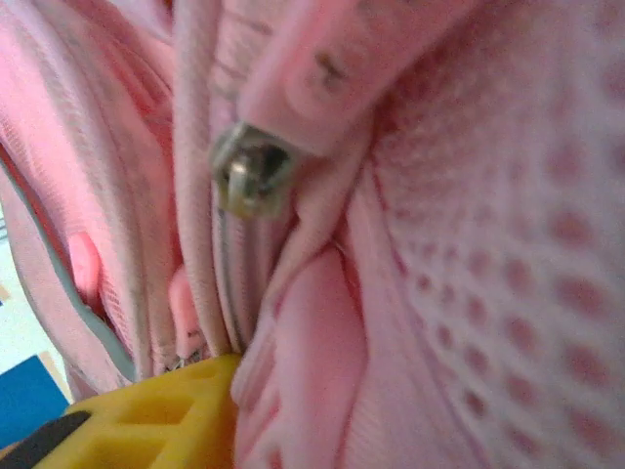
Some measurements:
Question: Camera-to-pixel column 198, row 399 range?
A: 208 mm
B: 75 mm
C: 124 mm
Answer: B

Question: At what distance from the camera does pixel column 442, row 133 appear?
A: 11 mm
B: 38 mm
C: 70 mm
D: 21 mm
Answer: C

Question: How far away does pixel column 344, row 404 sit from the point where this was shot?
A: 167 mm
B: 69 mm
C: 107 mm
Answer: B

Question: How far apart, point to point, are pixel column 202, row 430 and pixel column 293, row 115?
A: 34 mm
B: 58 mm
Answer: B

